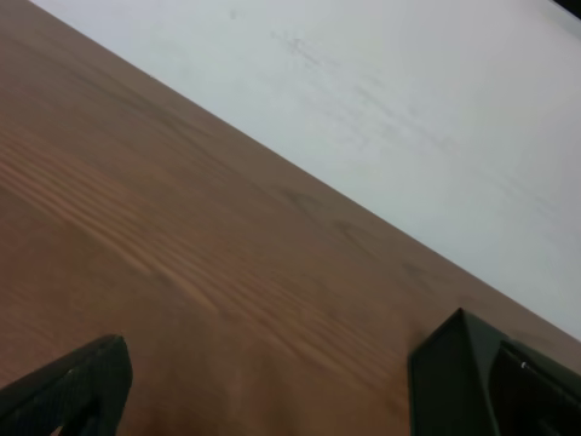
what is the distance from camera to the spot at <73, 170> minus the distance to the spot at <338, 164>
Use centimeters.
-26.2
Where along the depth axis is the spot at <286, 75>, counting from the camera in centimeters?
58.3
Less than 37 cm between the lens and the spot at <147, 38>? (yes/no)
no
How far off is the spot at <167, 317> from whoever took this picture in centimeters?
29.1
